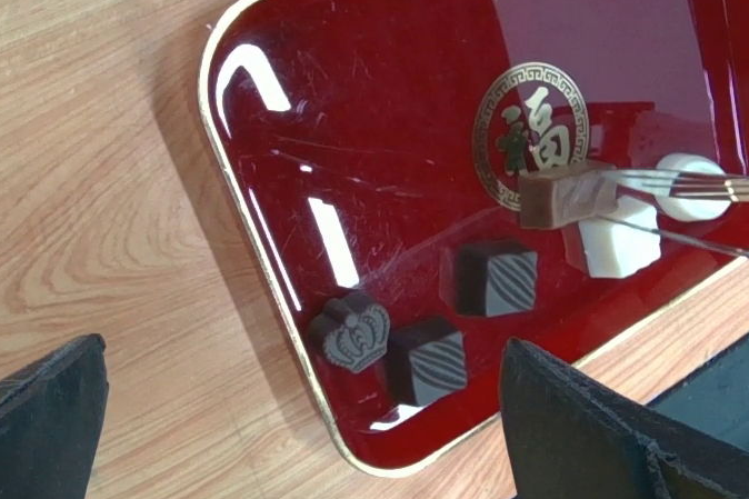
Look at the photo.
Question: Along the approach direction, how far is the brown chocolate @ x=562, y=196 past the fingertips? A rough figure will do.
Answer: about 0.11 meters

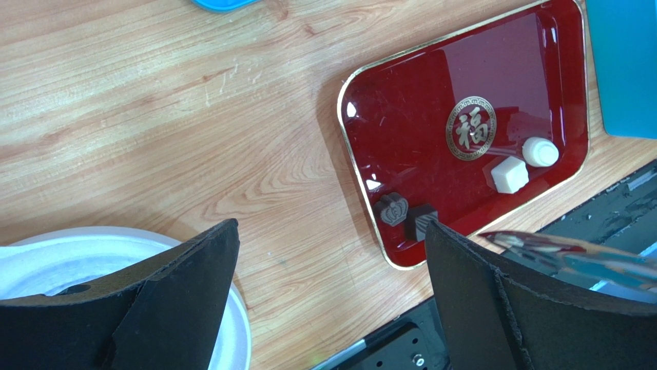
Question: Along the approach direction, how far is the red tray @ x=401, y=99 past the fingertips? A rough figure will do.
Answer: about 0.14 meters

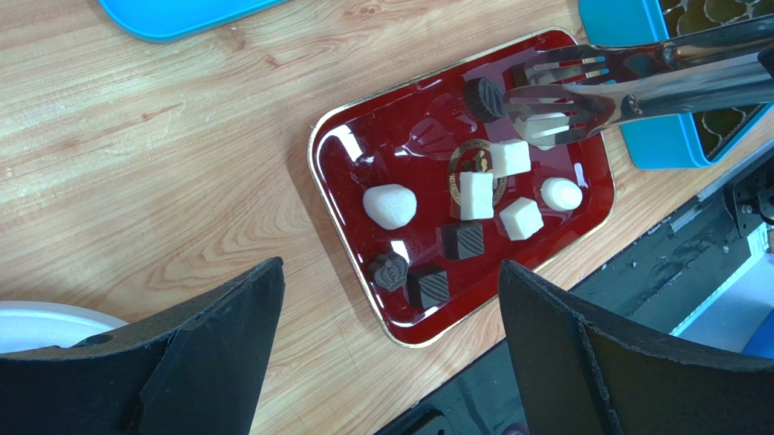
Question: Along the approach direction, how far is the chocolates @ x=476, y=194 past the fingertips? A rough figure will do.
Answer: about 0.12 meters

